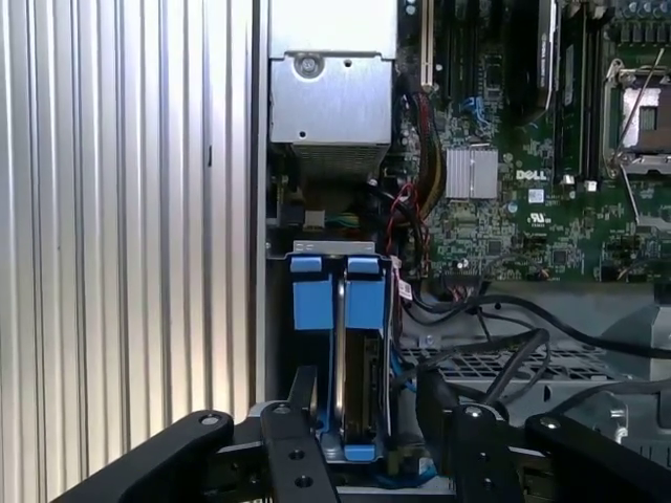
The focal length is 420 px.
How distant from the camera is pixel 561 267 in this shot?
365 millimetres

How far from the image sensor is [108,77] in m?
0.370

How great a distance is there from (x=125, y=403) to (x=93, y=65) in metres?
0.309

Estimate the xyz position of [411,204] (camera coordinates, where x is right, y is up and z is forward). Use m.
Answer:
(0.056, 0.038, 0.301)

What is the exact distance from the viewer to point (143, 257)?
375 mm

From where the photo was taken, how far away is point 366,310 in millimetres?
226

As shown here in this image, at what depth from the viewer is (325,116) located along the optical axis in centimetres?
21.3

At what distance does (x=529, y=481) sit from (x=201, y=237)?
33.0cm

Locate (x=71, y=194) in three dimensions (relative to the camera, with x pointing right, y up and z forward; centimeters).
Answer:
(-23.7, 5.7, 37.1)

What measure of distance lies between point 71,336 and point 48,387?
0.051 meters

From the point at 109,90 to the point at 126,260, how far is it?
0.154 m

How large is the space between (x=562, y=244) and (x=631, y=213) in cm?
6.8

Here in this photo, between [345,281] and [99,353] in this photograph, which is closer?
[345,281]

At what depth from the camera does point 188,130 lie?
37.5 cm

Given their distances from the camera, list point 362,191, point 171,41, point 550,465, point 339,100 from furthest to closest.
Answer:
point 171,41, point 362,191, point 339,100, point 550,465

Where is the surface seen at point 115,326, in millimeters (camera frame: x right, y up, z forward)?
(-199, -63, 375)

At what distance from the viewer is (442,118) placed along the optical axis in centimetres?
35.4

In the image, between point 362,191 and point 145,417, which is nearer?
point 362,191

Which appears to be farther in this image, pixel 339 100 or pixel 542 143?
pixel 542 143

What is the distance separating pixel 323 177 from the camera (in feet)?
1.053

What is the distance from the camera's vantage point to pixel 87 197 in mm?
371

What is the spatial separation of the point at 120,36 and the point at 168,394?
0.329 meters

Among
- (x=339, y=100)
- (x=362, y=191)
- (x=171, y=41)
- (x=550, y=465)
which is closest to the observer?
(x=550, y=465)
